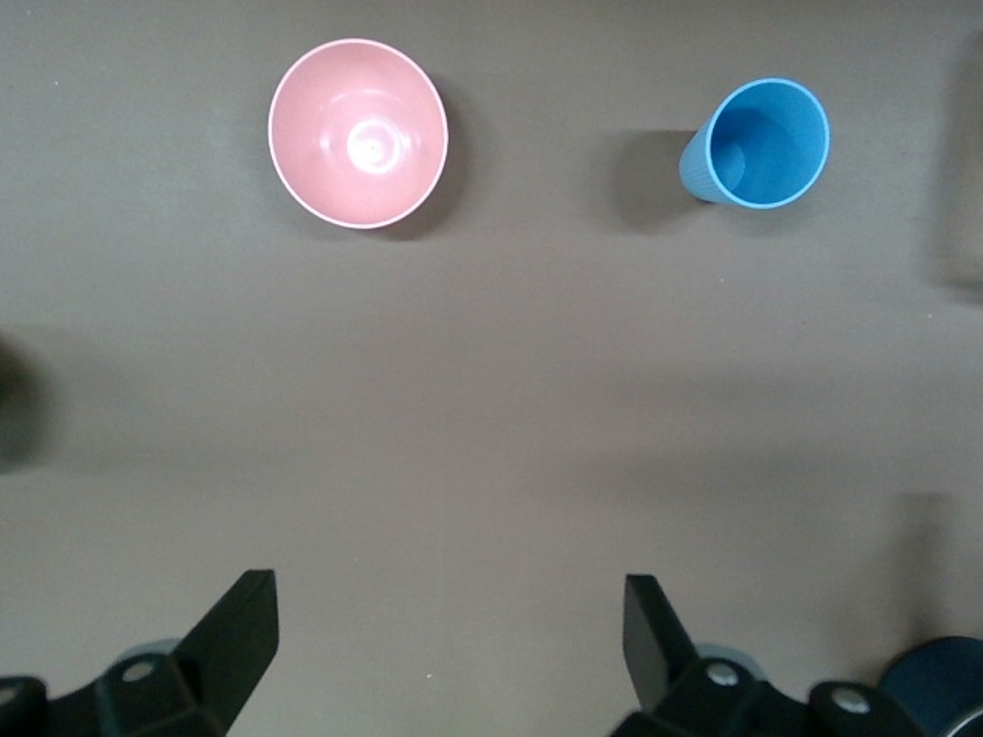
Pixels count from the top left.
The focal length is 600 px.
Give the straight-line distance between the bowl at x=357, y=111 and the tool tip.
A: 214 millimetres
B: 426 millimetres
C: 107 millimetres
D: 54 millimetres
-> B: 426 millimetres
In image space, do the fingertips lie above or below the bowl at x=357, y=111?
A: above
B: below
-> B: below
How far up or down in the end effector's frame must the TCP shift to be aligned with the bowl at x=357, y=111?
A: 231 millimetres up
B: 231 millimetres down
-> A: 231 millimetres up
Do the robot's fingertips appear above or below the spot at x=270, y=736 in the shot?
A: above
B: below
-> A: above
